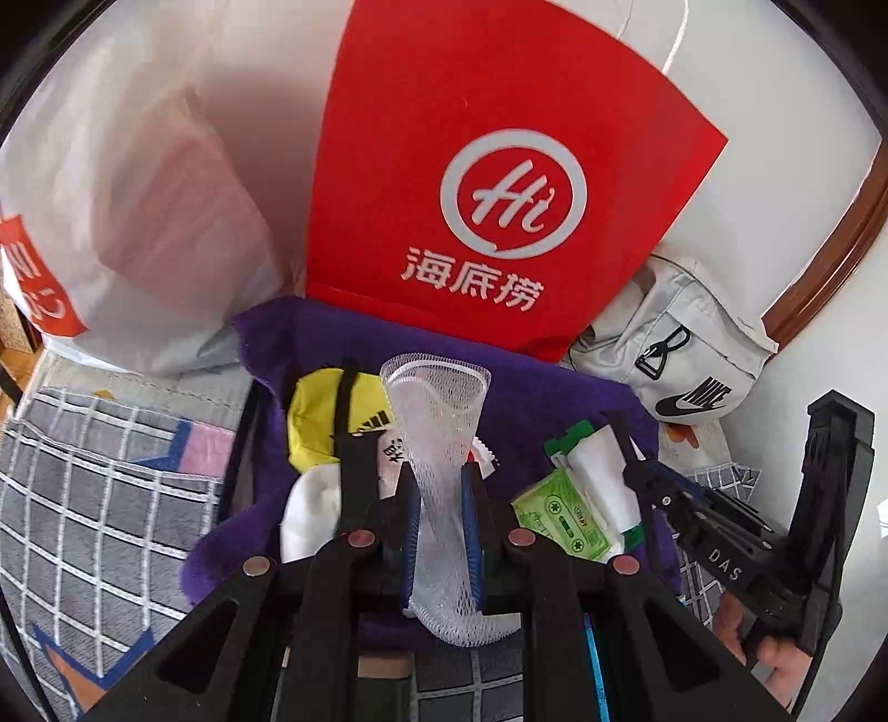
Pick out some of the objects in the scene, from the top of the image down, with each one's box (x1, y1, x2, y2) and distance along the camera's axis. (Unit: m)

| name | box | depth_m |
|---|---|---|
| red paper bag | [307, 0, 726, 361] | 0.156 |
| white nike bag | [562, 244, 778, 425] | 0.272 |
| purple cloth | [182, 297, 680, 603] | 0.286 |
| yellow adidas pouch | [287, 368, 392, 473] | 0.190 |
| green tissue packet | [512, 468, 610, 560] | 0.212 |

